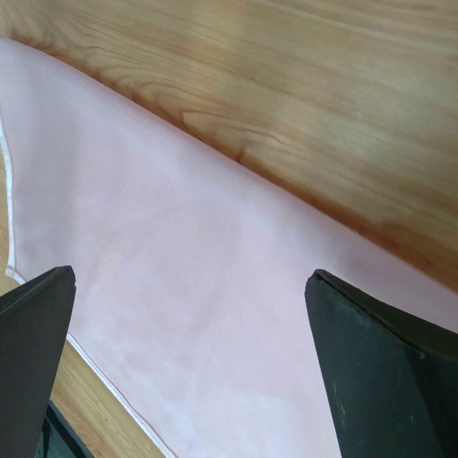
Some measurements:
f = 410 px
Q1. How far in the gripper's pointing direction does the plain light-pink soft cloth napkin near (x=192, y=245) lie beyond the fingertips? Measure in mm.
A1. About 55 mm, forward only.

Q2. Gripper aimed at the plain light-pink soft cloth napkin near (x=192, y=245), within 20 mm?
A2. No

